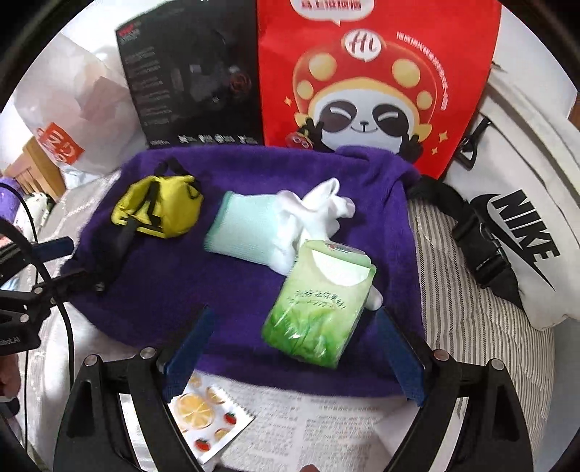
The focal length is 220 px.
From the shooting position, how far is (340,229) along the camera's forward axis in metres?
0.201

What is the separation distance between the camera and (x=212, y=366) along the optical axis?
0.371 feet

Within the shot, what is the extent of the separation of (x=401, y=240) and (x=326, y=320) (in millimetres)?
91

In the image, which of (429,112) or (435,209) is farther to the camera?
(435,209)

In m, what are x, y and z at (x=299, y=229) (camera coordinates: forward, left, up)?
(0.162, -0.004, 0.013)

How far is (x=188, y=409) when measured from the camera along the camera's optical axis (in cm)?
11.3

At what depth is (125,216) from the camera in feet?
0.632

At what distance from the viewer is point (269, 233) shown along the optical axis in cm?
18.3

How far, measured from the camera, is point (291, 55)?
156mm

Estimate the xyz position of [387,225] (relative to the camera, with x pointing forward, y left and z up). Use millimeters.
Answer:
(189, -84, 19)

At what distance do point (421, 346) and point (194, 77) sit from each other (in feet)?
1.039

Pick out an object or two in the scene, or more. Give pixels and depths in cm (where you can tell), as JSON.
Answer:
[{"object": "white Nike bag", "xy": [525, 225]}, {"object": "green tissue pack", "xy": [321, 305], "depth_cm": 13.4}]

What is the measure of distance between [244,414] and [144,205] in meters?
0.226

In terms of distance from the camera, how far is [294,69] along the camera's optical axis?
0.168 metres

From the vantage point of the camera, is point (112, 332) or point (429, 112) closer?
point (112, 332)

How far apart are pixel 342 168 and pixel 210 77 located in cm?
18.8

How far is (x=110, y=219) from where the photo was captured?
0.189 metres

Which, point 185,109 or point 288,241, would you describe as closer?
point 288,241
